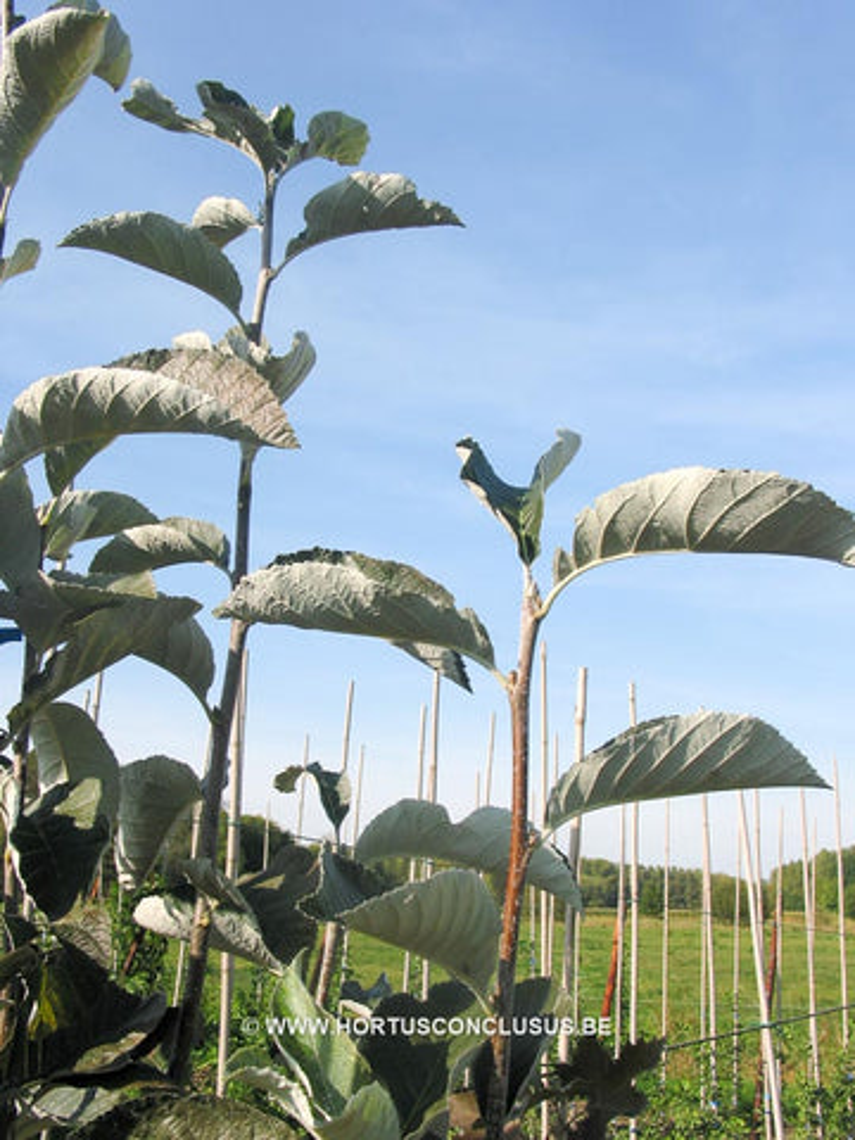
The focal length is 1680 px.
1. depth of the large leaf at <357, 602>
Give it in mm.
1018 millimeters
